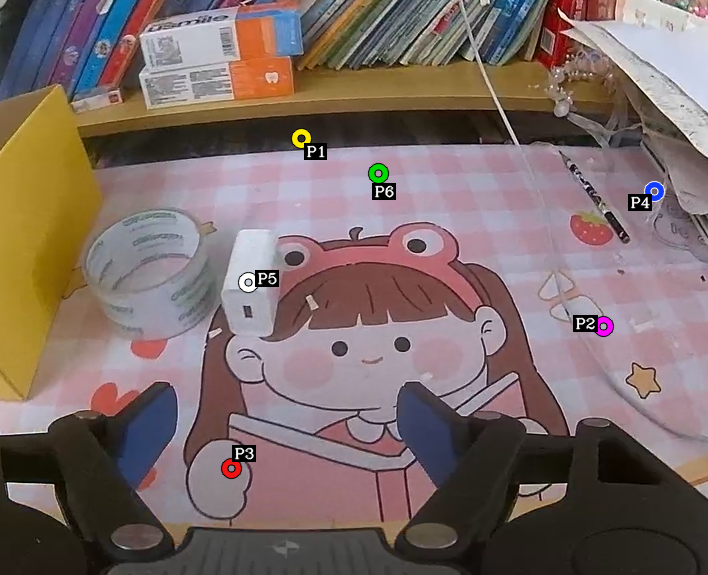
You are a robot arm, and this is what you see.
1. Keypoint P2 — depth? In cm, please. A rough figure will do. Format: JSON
{"value_cm": 31}
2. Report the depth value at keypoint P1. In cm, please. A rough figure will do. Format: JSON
{"value_cm": 49}
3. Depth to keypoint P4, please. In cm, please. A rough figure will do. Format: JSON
{"value_cm": 41}
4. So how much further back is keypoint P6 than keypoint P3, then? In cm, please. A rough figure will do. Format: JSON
{"value_cm": 18}
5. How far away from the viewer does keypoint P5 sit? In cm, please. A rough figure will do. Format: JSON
{"value_cm": 28}
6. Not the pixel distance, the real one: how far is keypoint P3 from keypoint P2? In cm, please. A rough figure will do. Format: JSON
{"value_cm": 25}
